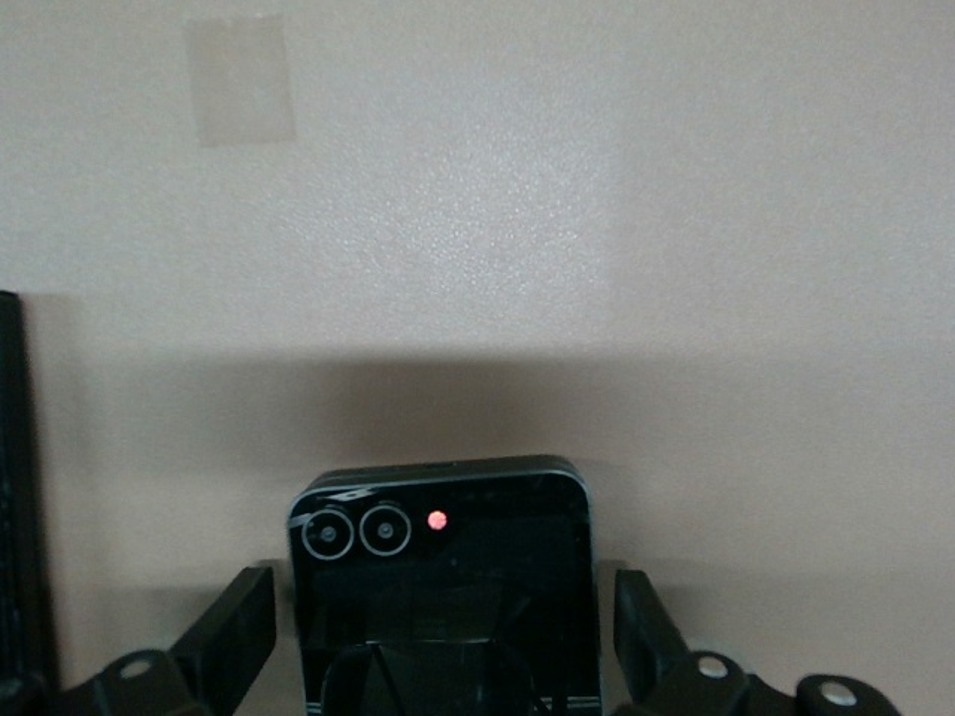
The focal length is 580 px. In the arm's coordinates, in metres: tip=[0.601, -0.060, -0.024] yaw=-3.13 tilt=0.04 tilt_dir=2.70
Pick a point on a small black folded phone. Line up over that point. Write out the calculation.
Small black folded phone: at (442, 575)
Spot straight below the gripper: (445, 583)
Error right in the picture ~ 0.001 m
Error up in the picture ~ 0.019 m
Picture right, in the arm's axes = (cos(yaw), sin(yaw)) = (cos(-3.13), sin(-3.13)) = (-1.000, -0.012)
Picture up, in the arm's axes = (-sin(yaw), cos(yaw)) = (0.012, -1.000)
Move = error right * picture right + error up * picture up = 0.001 * (-1.000, -0.012) + 0.019 * (0.012, -1.000) = (-0.001, -0.019) m
Goal = tip + move = (0.601, -0.060) + (-0.001, -0.019) = (0.600, -0.079) m
Distance to move = sqrt((-0.001)**2 + (-0.019)**2) = 0.019 m
Lined up before moving (within 0.02 m)? 0.019 < 0.02, so yes
